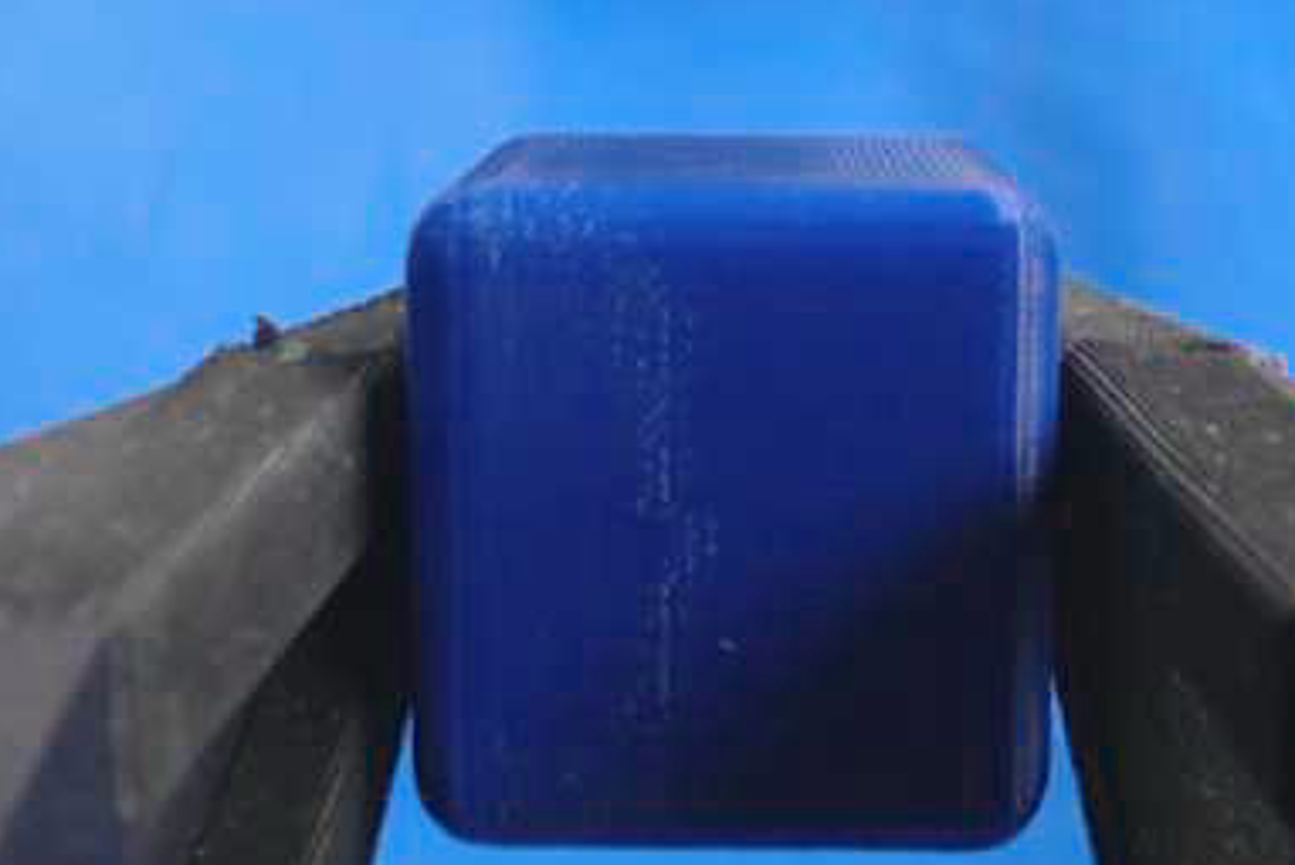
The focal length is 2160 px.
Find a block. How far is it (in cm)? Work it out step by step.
Position in the image: (737, 493)
Endpoints: (408, 493), (1045, 493)
Size in pixels = 1045 − 408 = 637 px
Actual size ≈ 3.8 cm
Distance from the camera = focal length × actual size ÷ size in pixels = 2160 × 3.8 ÷ 637 = 12.9 cm
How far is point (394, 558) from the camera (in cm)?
13.9
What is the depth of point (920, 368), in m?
0.13
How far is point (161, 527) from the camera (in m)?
0.10
